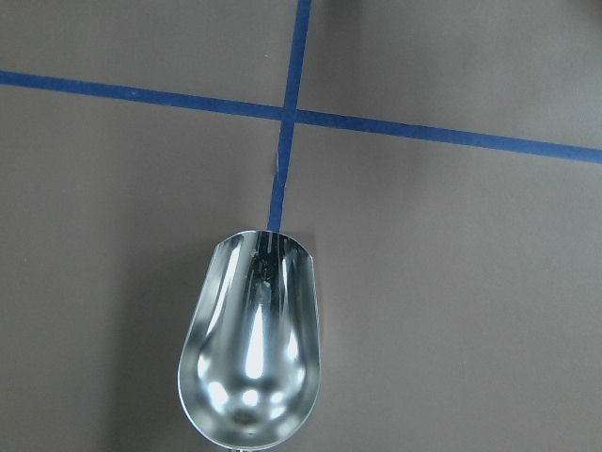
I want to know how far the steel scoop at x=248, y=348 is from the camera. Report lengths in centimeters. 31.1 centimeters.
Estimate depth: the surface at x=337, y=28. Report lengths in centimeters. 32.6 centimeters.
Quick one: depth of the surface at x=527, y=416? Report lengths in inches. 13.2 inches.
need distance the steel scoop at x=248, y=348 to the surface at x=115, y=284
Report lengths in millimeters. 115 millimeters.
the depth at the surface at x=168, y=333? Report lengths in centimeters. 33.4 centimeters.
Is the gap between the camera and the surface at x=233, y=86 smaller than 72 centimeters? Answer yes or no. Yes.
